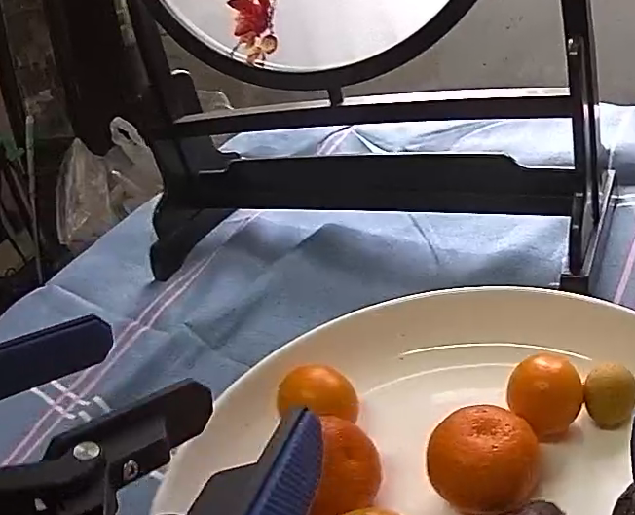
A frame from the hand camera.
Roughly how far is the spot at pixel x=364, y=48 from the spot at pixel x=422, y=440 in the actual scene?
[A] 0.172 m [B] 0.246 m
B
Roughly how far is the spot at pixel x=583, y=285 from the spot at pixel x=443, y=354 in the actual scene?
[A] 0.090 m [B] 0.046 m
A
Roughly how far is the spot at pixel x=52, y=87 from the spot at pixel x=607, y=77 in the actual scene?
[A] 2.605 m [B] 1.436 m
B
